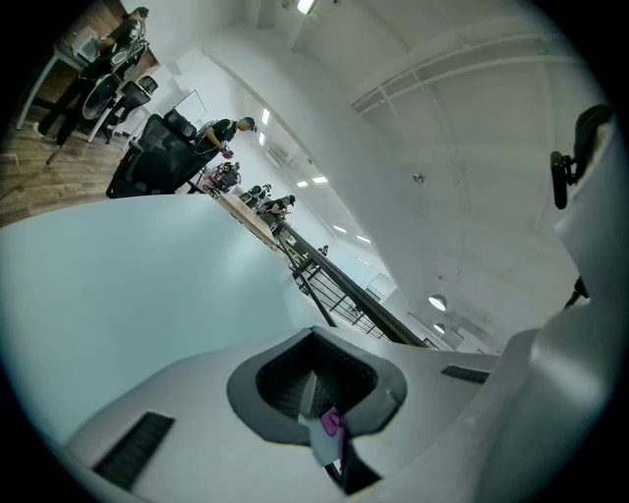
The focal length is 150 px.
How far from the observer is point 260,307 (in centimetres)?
42.2

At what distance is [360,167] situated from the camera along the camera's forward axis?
2.635m

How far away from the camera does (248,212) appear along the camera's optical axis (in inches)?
71.87

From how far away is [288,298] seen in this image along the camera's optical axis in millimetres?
653

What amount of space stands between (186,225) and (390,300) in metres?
6.395

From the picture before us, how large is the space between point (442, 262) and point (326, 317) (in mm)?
4229

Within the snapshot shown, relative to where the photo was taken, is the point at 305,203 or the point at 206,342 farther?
the point at 305,203

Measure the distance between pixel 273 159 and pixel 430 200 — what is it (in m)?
6.336

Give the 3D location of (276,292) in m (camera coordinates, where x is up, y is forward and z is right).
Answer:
(-0.176, 0.611, -0.163)

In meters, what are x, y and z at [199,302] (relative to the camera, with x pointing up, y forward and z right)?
(-0.103, 0.245, -0.233)

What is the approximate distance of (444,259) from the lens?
10.377 ft

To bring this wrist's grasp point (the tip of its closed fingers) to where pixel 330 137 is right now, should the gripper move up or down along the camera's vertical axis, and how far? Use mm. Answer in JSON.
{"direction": "up", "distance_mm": 2071}

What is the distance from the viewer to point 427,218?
2.871 meters

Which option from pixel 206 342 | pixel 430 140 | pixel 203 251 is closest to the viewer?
pixel 206 342

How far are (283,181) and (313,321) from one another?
684.6cm

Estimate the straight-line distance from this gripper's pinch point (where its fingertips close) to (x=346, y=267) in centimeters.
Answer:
602.8

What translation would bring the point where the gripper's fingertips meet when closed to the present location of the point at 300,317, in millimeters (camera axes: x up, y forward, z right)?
(-221, 466, -67)

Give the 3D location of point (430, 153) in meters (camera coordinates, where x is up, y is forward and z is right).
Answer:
(1.745, 1.943, 2.073)

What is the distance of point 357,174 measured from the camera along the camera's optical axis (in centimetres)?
269.1

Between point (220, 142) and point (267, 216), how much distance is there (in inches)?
65.31

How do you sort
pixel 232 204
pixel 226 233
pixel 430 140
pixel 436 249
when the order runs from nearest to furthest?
1. pixel 226 233
2. pixel 232 204
3. pixel 430 140
4. pixel 436 249

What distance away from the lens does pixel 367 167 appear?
266.9 centimetres

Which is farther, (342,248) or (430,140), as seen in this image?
(342,248)

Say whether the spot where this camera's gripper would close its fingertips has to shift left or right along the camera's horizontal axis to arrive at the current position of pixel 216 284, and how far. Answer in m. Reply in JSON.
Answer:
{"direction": "left", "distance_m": 0.260}

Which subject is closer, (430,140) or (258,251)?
(258,251)

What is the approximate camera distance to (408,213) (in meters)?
3.111

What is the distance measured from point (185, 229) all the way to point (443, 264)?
489.7cm
